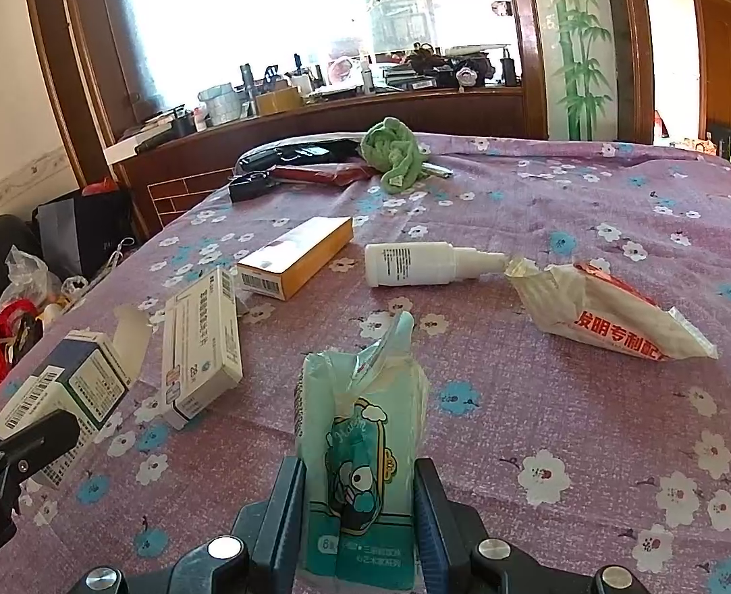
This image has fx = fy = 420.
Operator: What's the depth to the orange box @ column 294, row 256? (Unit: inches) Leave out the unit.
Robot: 12.2
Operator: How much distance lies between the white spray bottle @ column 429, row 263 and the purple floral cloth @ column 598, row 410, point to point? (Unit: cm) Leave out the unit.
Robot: 14.7
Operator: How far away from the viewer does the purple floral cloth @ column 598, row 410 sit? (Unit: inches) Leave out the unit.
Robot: 6.8
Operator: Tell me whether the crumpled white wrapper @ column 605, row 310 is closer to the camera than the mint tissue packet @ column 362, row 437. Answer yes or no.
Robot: no
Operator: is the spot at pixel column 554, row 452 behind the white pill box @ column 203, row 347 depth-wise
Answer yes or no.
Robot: no
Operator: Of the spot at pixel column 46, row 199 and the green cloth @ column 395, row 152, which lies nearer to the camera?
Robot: green cloth @ column 395, row 152
